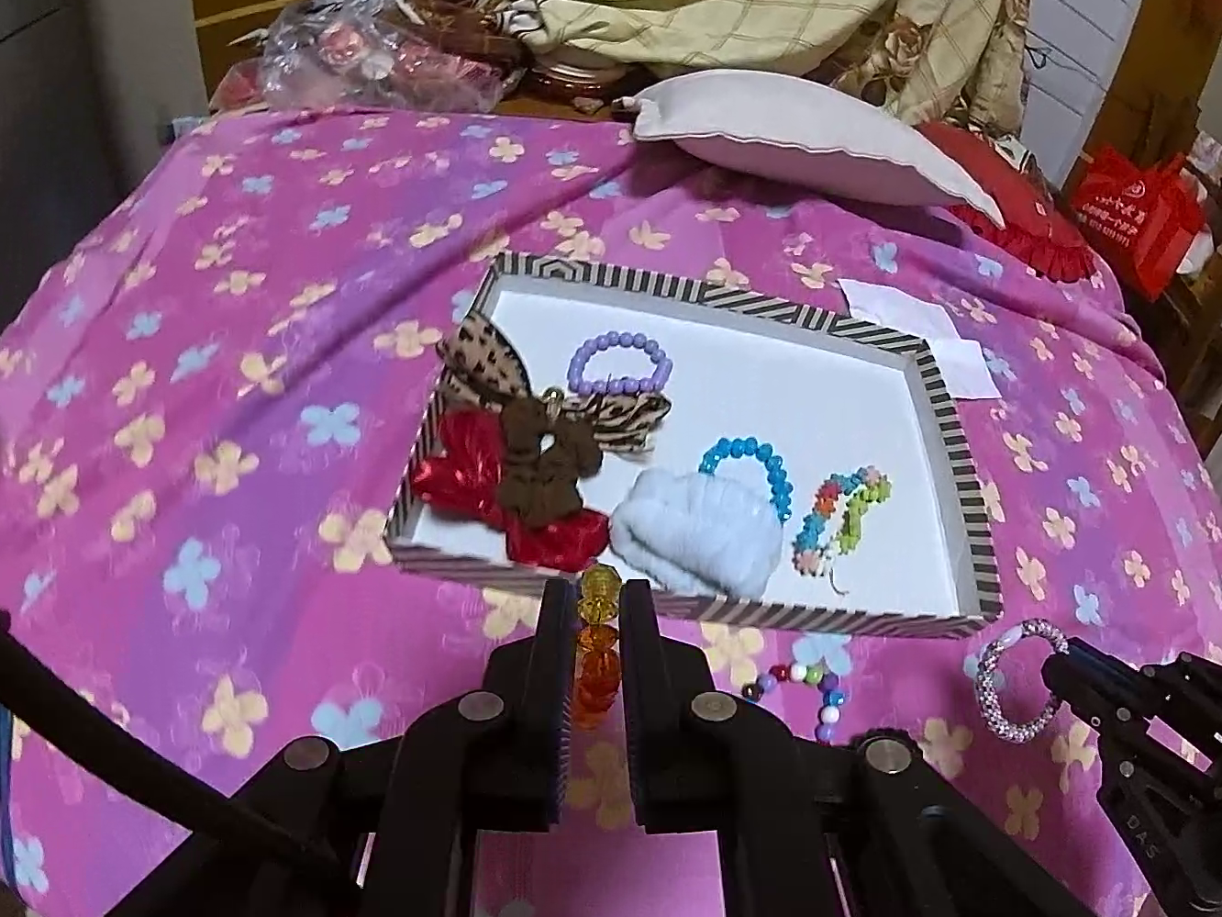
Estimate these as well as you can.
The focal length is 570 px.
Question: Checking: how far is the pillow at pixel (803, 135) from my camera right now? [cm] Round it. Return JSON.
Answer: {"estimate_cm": 45}

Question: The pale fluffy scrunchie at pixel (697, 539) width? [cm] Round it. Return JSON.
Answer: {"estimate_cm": 6}

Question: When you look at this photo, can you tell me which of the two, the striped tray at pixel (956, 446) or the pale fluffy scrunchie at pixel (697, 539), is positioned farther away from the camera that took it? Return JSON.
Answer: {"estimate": "striped tray"}

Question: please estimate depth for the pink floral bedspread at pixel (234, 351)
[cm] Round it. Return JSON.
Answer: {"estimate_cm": 32}

